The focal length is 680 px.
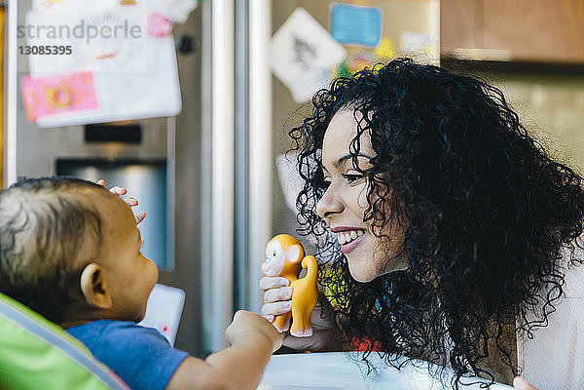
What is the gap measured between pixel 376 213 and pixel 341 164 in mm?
88

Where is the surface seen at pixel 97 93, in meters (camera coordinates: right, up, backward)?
(-0.47, 0.25, -1.64)

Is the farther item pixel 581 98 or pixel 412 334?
pixel 581 98

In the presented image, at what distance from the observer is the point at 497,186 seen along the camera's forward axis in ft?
3.05

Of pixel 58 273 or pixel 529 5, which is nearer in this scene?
pixel 58 273

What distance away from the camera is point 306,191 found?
1212 mm

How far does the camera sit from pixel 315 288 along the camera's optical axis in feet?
3.77

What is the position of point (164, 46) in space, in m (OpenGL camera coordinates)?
(-0.31, 0.36, -1.66)

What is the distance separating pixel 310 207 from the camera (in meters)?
1.25

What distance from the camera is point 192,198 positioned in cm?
168

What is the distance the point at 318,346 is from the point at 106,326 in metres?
0.70

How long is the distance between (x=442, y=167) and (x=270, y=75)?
2.84 ft

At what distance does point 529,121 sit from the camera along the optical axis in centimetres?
121

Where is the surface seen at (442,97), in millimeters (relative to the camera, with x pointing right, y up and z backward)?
(212, 138, -955)

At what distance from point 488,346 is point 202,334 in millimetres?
782

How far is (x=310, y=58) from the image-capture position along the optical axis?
175 cm

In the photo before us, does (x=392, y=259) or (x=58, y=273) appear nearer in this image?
(x=58, y=273)

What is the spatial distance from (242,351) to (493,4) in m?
1.75

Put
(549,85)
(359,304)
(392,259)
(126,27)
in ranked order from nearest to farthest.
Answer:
(392,259), (359,304), (126,27), (549,85)

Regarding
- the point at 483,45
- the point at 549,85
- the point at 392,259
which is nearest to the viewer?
the point at 392,259

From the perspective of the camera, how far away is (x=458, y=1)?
80.7 inches

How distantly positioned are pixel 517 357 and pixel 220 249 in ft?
2.65

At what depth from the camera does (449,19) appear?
2.05 metres
